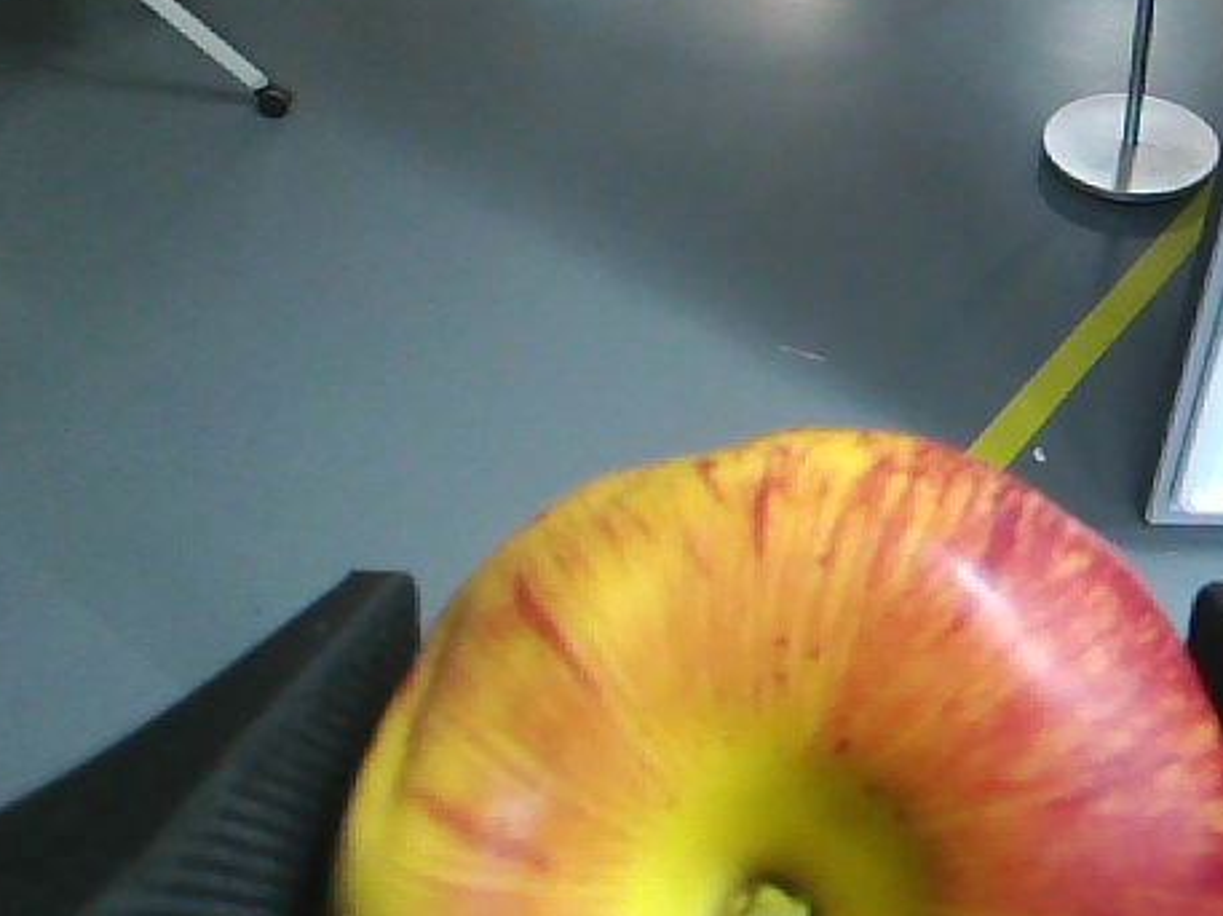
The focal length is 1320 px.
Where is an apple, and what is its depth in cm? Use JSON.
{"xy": [804, 732], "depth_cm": 9.2}
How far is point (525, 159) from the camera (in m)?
2.176
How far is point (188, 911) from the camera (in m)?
0.074
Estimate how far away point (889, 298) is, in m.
1.902
